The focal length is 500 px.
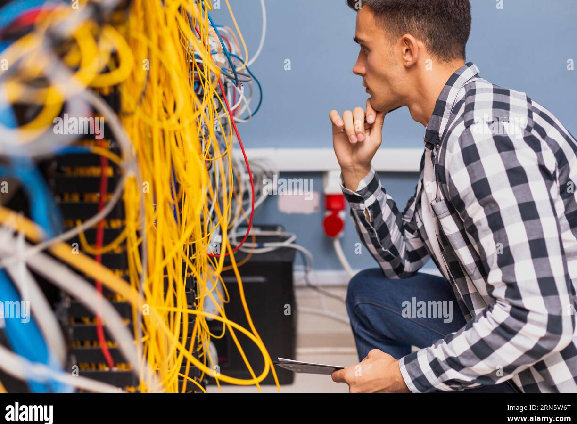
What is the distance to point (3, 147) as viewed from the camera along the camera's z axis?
373 millimetres

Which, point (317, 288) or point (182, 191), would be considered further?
point (317, 288)

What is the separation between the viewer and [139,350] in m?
0.54

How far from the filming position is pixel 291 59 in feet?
5.56

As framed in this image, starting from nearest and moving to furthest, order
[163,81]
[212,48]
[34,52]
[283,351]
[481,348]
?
[34,52], [163,81], [481,348], [212,48], [283,351]

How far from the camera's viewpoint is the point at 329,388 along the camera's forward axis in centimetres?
134

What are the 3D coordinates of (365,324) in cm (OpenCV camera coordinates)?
(17, 25, 111)

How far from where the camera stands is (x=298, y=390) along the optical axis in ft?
4.32

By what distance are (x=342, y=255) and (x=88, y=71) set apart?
1.51m

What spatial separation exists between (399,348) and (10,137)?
930 millimetres

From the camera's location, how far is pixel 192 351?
0.77 m

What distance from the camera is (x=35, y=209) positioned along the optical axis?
0.51 metres

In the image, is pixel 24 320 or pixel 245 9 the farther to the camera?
pixel 245 9

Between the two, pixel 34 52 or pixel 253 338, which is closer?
pixel 34 52

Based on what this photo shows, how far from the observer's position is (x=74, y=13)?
38cm

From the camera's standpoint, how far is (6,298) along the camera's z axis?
445 mm

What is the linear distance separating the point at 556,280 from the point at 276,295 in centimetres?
78

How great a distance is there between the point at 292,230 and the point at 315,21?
2.38 feet

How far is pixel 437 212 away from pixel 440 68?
0.93 ft

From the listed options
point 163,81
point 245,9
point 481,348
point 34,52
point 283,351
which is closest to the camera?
point 34,52

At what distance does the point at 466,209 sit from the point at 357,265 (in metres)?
1.16

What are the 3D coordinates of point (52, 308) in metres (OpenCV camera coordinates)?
(-0.27, 0.11, 0.57)

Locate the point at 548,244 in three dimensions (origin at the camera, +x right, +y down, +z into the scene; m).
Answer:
(0.34, 0.04, 0.66)
